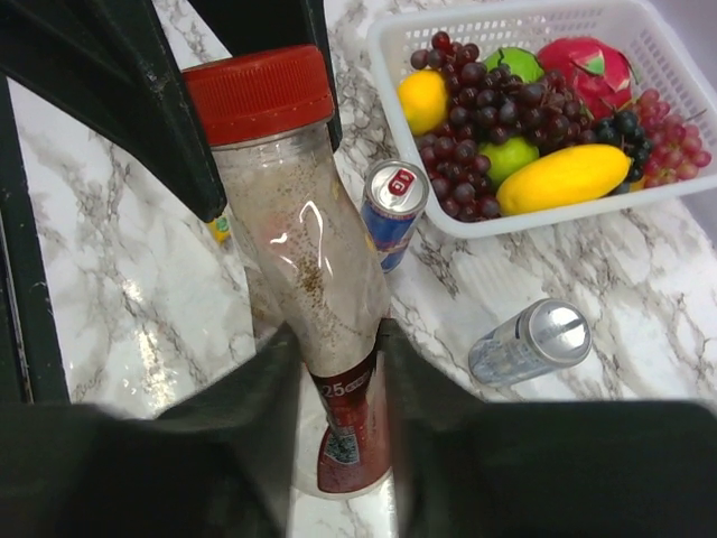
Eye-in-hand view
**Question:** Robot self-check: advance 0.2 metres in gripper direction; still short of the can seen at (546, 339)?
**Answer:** no

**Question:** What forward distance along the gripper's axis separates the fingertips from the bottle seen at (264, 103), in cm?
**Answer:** It's 1.8 centimetres.

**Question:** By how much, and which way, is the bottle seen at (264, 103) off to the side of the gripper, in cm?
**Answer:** 1.7 centimetres left.

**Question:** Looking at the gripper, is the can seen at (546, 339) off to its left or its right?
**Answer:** Right!

